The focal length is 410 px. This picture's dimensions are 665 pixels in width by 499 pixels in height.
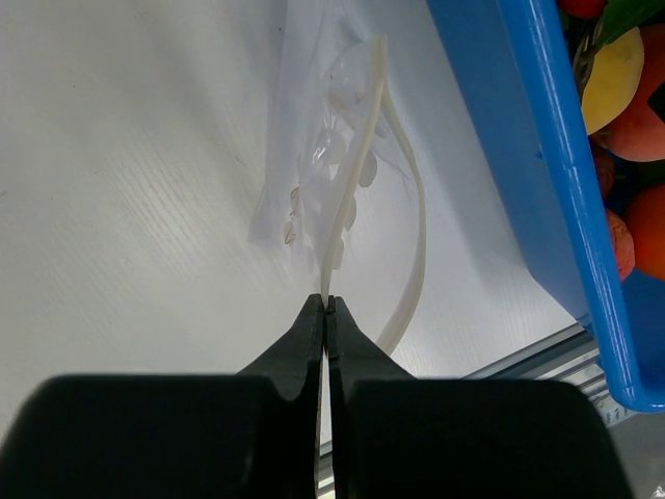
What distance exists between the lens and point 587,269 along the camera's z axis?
193 millimetres

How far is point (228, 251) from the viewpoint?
0.278 metres

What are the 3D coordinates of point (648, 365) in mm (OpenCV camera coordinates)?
(204, 73, 260)

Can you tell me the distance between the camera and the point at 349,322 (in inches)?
4.55

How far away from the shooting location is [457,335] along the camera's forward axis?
0.356 m

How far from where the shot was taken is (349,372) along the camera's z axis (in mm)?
80

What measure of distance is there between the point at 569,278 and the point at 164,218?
0.838ft

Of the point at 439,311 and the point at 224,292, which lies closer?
the point at 224,292

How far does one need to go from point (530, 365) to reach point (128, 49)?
41.4 cm

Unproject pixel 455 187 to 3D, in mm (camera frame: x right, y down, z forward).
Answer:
(89, -48, 297)

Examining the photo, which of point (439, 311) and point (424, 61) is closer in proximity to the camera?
point (424, 61)

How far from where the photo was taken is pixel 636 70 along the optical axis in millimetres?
205

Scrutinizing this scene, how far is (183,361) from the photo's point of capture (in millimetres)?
304

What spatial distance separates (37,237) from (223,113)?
0.138m

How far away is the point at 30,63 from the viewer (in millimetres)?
212

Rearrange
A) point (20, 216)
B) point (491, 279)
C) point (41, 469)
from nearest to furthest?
point (41, 469) → point (20, 216) → point (491, 279)

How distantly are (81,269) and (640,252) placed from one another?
1.237 feet
